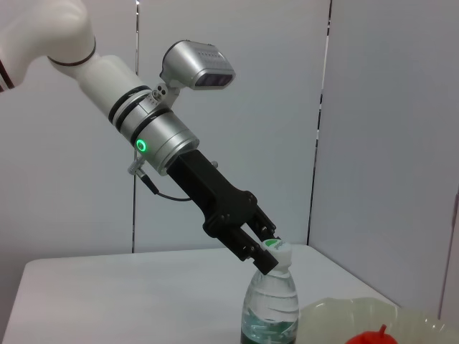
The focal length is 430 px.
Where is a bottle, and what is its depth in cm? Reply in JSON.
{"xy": [271, 305], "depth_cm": 45.1}
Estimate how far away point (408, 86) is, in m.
0.718
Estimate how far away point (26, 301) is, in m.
0.672
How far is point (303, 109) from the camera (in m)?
0.962
